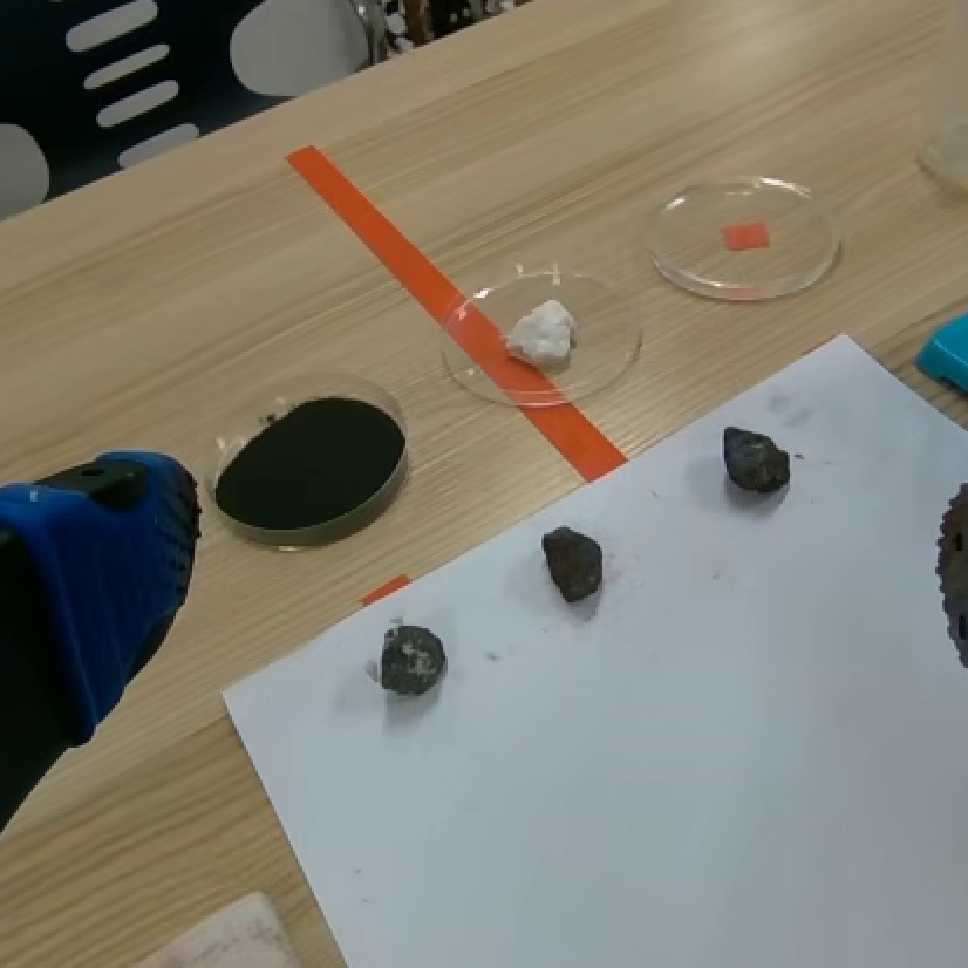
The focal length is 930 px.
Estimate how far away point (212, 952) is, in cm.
26.3
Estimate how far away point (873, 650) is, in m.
0.312
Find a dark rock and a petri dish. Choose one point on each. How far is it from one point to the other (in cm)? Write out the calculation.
Dark rock: pixel (755, 462), depth ≈ 34.8 cm
Petri dish: pixel (734, 240), depth ≈ 45.8 cm
Difference in the image plane ≈ 11.7 cm
Depth difference = 45.8 - 34.8 = 11.0 cm
Total distance = √(difference in the image plane² + depth difference²) = √(11.7² + 11.0²) = 16.1 cm
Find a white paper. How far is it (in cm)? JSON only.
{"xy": [720, 802], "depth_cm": 28.7}
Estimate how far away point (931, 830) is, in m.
0.273
